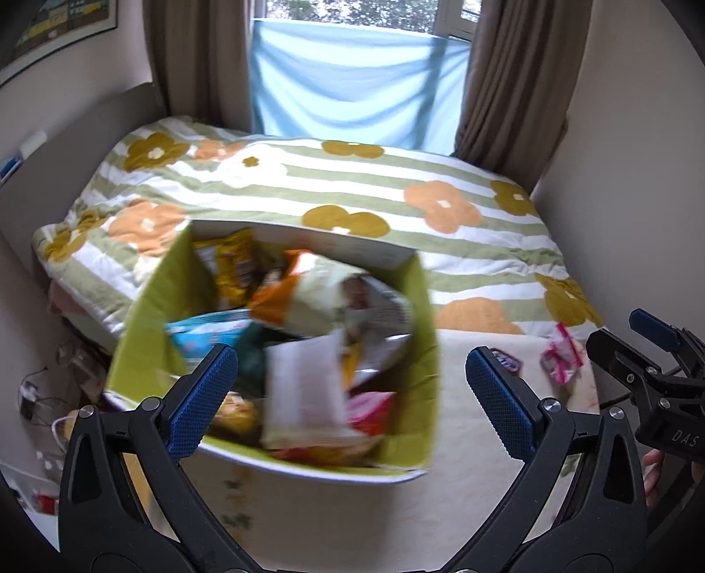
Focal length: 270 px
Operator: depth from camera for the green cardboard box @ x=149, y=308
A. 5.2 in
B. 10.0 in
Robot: B.
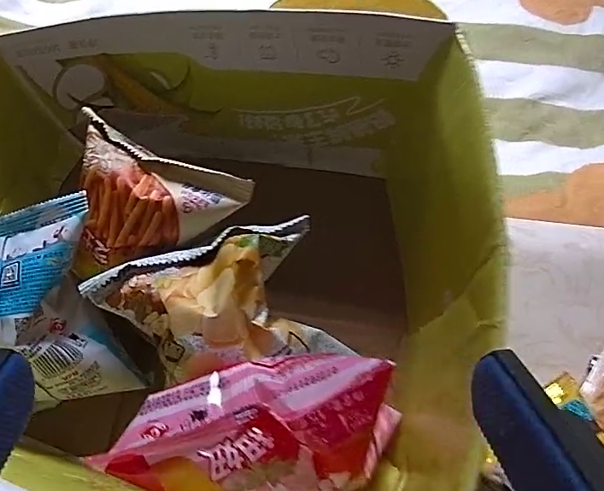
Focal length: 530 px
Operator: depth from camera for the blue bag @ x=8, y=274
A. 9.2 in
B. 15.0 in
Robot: A.
